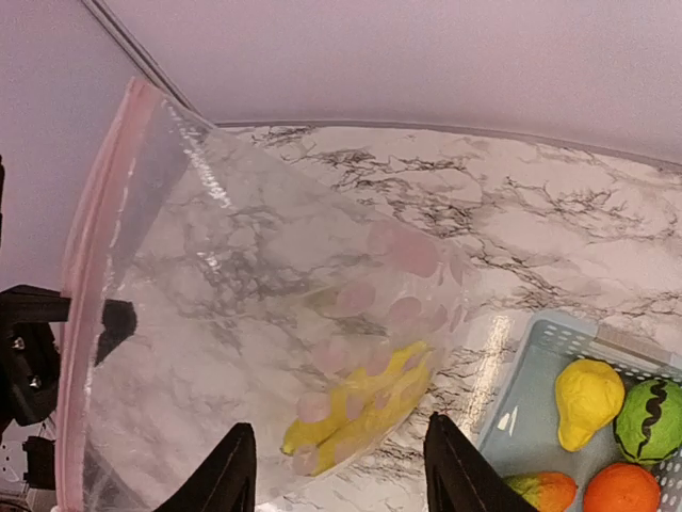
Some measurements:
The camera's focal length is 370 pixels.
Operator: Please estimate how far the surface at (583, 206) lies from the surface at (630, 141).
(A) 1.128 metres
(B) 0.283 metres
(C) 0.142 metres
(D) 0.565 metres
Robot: C
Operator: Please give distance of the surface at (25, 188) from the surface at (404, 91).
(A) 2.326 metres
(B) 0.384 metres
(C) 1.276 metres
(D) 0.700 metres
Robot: D
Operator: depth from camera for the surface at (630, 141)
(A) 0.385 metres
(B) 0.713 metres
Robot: A
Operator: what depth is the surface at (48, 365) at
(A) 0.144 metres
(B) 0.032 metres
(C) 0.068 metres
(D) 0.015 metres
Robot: A
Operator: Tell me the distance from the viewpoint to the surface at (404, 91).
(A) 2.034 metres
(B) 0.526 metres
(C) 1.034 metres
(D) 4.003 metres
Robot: B
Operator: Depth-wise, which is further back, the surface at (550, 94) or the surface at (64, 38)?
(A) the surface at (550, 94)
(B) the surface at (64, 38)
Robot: B
